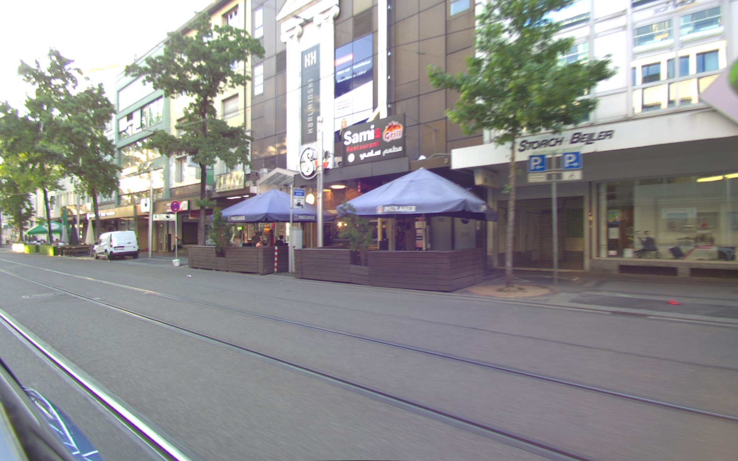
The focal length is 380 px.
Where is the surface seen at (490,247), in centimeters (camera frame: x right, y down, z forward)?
(467, 65, 1403)

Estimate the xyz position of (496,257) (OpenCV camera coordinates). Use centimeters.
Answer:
(481, 100, 1390)

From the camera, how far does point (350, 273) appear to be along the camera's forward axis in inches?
446

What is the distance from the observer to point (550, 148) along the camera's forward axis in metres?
10.1

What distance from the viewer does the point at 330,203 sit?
19.0 m

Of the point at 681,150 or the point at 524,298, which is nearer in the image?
the point at 524,298

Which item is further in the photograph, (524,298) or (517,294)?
(517,294)

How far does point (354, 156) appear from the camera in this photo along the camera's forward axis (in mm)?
14736

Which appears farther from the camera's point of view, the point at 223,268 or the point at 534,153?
the point at 223,268

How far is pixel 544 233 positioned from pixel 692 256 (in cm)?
760

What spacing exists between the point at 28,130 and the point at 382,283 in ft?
93.0

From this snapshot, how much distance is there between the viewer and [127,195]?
36.6 m

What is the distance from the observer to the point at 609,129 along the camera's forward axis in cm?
936

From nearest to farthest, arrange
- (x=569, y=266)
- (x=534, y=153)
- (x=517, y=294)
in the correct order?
(x=517, y=294) → (x=534, y=153) → (x=569, y=266)

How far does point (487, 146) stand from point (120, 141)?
39501 millimetres

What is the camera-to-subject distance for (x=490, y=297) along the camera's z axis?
8.67 metres

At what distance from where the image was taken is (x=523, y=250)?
1660cm

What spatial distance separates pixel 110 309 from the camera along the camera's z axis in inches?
318

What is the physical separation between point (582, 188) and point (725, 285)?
4.29 metres

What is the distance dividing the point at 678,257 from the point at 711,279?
2.99 feet

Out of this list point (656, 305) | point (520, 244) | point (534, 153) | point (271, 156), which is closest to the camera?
point (656, 305)

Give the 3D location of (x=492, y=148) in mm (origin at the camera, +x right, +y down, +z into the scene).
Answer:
(3780, -2306, 11261)

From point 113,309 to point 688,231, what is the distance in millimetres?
15109
